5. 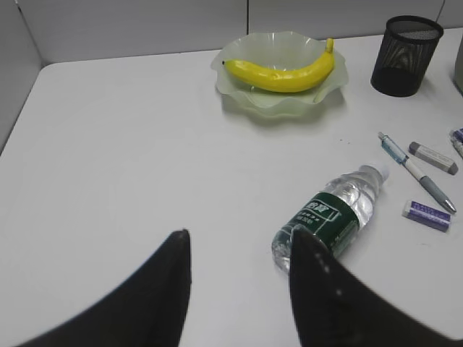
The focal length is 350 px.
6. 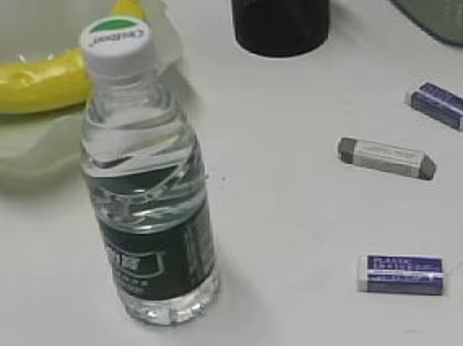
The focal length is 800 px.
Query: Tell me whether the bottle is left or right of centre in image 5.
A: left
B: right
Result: B
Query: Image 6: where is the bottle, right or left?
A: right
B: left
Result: B
